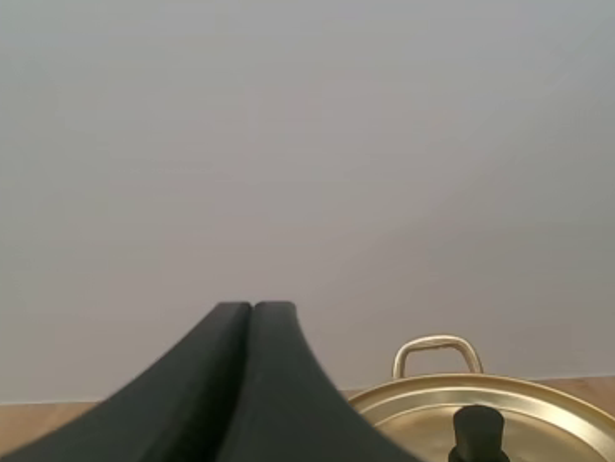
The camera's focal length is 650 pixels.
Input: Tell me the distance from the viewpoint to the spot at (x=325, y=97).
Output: 451 millimetres
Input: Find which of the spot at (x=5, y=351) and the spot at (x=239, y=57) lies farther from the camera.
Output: the spot at (x=5, y=351)
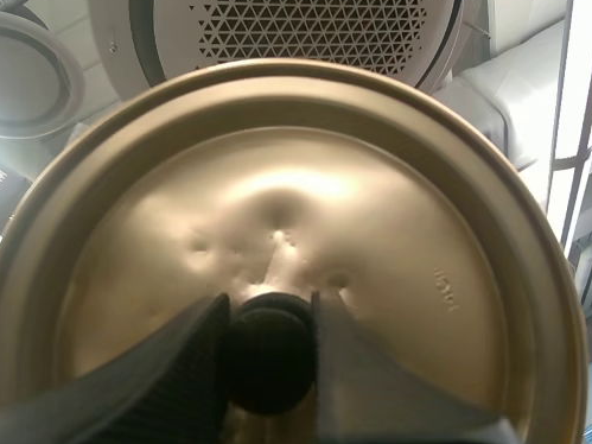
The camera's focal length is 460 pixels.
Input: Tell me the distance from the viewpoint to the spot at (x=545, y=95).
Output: 1798 millimetres
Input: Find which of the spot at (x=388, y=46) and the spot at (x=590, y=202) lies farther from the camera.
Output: the spot at (x=590, y=202)
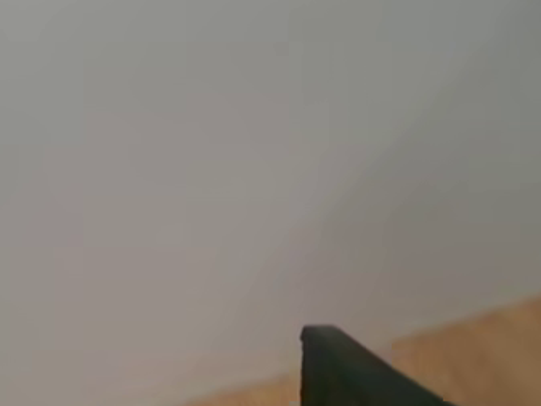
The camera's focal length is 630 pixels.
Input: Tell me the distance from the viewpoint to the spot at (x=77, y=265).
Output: 398 millimetres
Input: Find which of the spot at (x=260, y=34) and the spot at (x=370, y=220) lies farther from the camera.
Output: the spot at (x=370, y=220)
